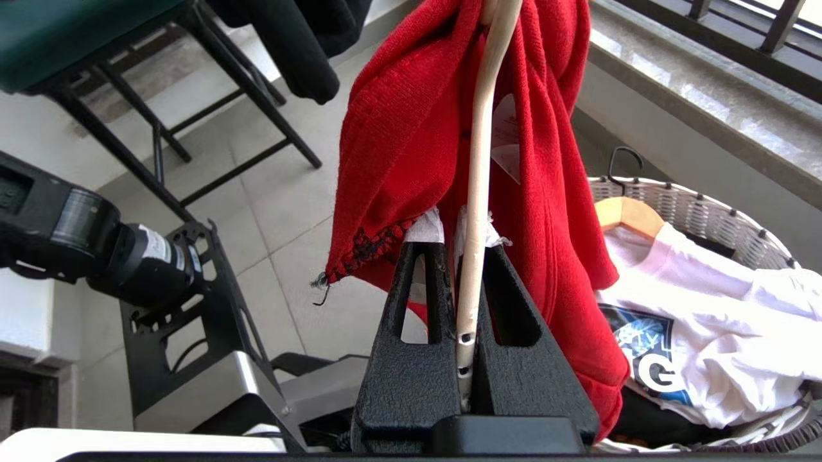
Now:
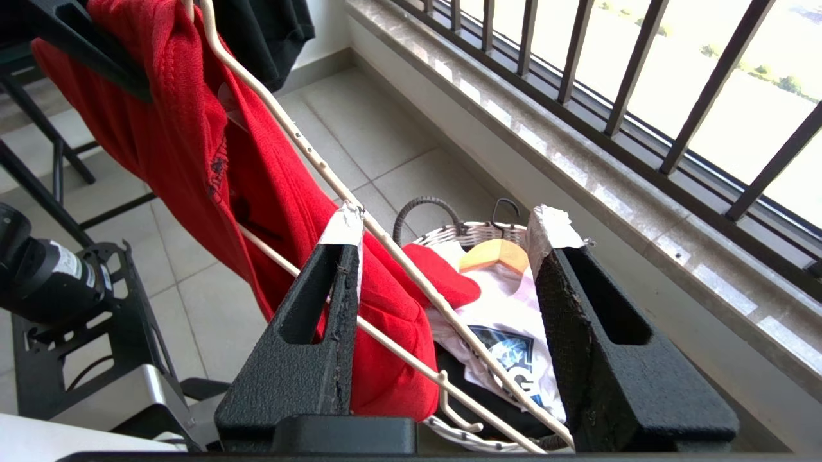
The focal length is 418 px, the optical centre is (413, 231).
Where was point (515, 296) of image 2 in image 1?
[643, 265]
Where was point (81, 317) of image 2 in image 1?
[176, 300]
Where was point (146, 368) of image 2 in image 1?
[237, 355]
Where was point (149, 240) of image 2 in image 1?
[241, 214]
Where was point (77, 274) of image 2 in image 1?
[166, 258]
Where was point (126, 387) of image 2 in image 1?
[219, 374]
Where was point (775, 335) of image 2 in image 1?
out of view
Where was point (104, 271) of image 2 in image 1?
[192, 252]
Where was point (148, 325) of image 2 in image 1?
[236, 307]
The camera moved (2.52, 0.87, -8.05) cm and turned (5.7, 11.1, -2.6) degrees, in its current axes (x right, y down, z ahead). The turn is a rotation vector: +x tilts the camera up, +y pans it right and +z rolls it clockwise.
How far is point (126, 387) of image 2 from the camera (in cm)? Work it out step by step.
Same point in image 1: (219, 374)
Lens distortion: small
With the camera's turn undone = (219, 374) rotated by (-5.7, -11.1, 2.6) degrees = (89, 431)
Parallax in y = 431 - 387 = 44 px
Pixels from centre = 431 - 231 = 200 px
Depth = (focal length · move down - pixels from centre · move ahead) / parallax = (418 · 0.87 - 200 · (-8.05)) / 44 = (363.66 - (-1610)) / 44 = 1973.66 / 44 = 44.9 cm
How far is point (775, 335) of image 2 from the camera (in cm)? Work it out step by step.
Same point in image 1: out of view, so can't triangulate
Estimated depth ≈ 61.2 cm
